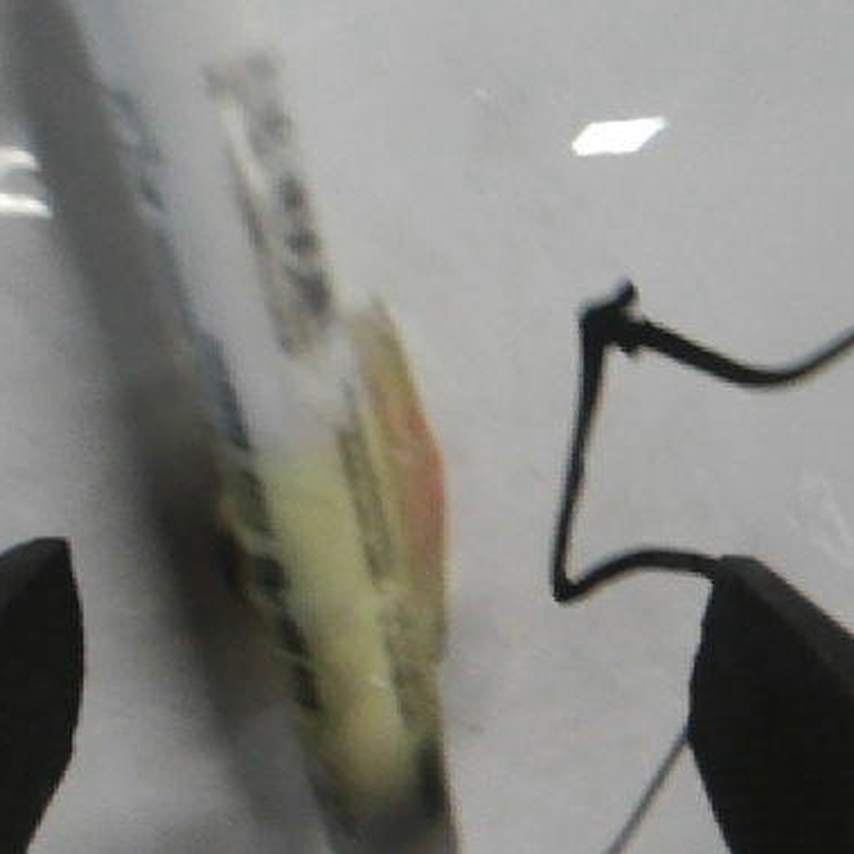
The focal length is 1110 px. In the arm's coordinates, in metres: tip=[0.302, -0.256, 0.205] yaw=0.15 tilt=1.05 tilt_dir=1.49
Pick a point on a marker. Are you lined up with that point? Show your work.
Marker: at (323, 436)
Spot straight below the gripper: (387, 627)
Offset right in the picture ≈ -0.016 m
Offset up in the picture ≈ 0.007 m
Picture right, in the arm's axes = (cos(yaw), sin(yaw)) = (cos(0.15), sin(0.15)) = (0.989, 0.149)
Picture up, in the arm's axes = (-sin(yaw), cos(yaw)) = (-0.149, 0.989)
Move = offset right × picture right + offset up × picture up = -0.016 × (0.989, 0.149) + 0.007 × (-0.149, 0.989) = (-0.017, 0.005) m
Goal = tip + move = (0.302, -0.256) + (-0.017, 0.005) = (0.285, -0.251) m
Length of the move = √((-0.017)² + 0.005²) = 0.018 m
Lined up (within 0.02 m)? 0.018 < 0.02, so yes
